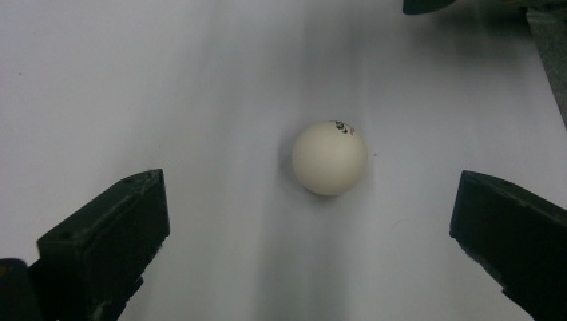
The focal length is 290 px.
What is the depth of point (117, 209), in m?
0.061
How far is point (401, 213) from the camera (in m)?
0.167
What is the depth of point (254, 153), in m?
0.184
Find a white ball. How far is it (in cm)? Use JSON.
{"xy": [329, 157], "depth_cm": 14.2}
